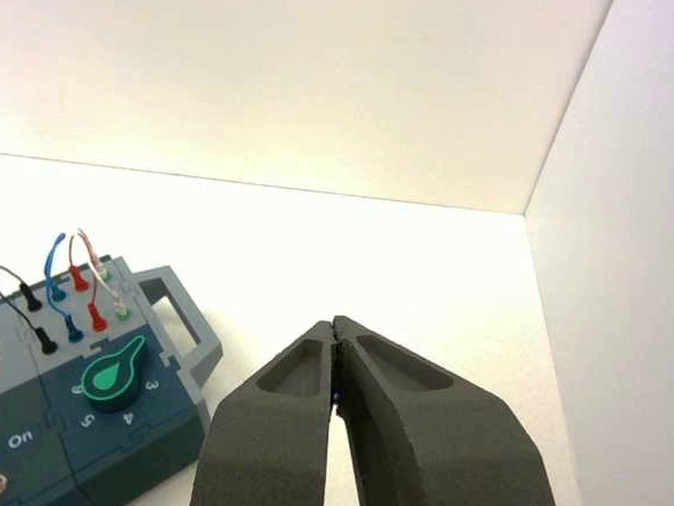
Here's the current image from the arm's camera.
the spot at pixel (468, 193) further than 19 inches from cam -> yes
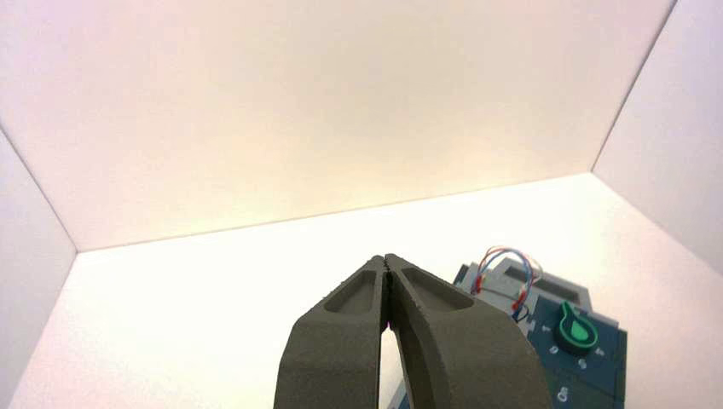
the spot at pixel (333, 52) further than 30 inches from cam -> no
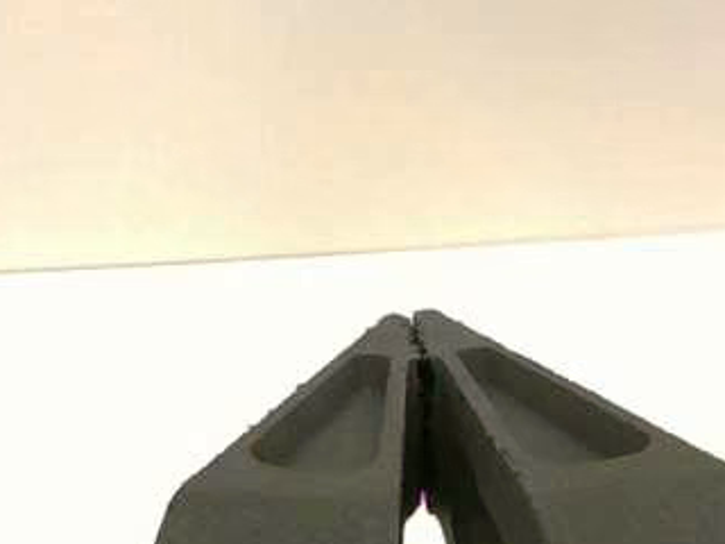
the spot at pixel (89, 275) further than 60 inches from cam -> no
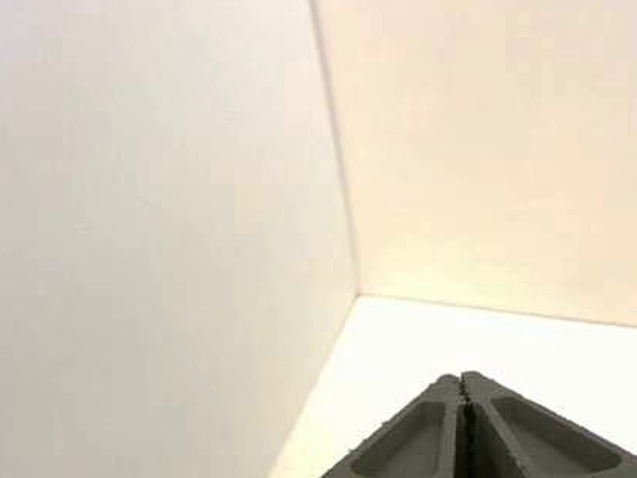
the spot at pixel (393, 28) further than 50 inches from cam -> no
